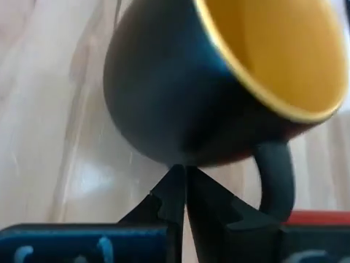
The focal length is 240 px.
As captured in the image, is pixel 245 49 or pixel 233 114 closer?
pixel 233 114

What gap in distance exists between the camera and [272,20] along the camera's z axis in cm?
13.1

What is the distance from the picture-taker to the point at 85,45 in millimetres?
167

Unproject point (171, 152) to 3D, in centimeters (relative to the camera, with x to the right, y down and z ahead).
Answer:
(-0.2, 0.9, 10.6)

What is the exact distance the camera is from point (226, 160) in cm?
10.2

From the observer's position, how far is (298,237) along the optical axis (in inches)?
1.40

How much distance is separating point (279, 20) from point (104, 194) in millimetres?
142

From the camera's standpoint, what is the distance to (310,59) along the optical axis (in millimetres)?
121

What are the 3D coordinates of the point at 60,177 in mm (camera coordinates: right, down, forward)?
(-68, 27, 137)

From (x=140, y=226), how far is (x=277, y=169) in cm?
6.7

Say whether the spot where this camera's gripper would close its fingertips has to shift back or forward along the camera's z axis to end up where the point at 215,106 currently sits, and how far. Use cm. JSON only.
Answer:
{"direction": "back", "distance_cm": 3.2}

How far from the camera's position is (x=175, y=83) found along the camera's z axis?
8.1 centimetres

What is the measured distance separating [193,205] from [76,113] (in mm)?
105

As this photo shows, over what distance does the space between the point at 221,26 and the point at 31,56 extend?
11.9 centimetres

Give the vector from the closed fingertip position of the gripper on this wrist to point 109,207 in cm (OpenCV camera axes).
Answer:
(-4.6, 2.8, 3.6)

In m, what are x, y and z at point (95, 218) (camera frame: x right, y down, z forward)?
(-0.048, 0.053, 0.140)

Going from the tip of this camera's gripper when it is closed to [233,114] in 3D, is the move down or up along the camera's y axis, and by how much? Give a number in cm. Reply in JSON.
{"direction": "up", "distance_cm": 2.6}

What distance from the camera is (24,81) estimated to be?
0.461 ft

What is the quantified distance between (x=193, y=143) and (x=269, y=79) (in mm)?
69

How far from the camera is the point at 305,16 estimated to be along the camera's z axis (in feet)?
0.399

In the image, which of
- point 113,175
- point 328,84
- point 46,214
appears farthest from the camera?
point 113,175

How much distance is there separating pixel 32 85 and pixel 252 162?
0.605 feet

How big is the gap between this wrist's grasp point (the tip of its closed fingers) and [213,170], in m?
0.088

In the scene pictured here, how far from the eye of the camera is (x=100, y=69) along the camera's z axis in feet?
0.549

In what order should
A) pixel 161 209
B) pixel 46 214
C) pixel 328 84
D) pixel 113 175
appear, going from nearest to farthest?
1. pixel 161 209
2. pixel 328 84
3. pixel 46 214
4. pixel 113 175

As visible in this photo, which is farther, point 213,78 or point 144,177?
point 144,177

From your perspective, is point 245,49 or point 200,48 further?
point 245,49
